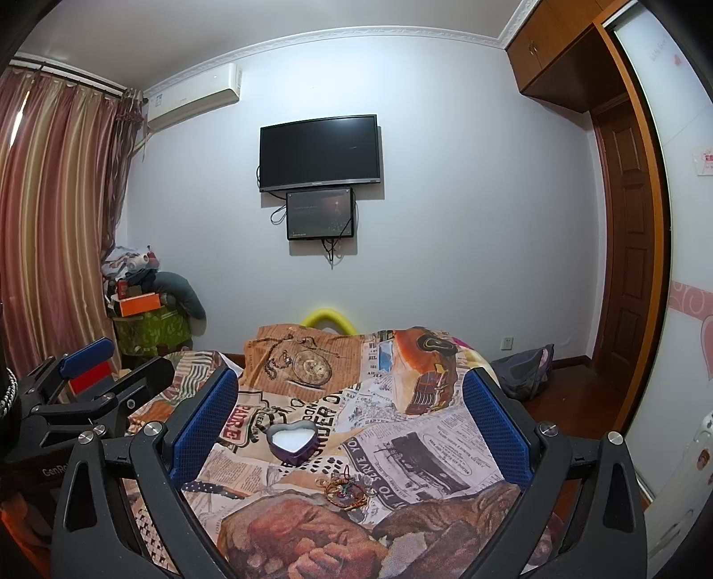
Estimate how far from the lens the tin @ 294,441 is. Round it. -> ~18in
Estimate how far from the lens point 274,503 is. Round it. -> ~11in
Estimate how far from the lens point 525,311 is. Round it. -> ~62in
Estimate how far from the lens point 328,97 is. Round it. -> ~56in
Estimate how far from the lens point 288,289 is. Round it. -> ~67in
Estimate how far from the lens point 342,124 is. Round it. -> ~55in
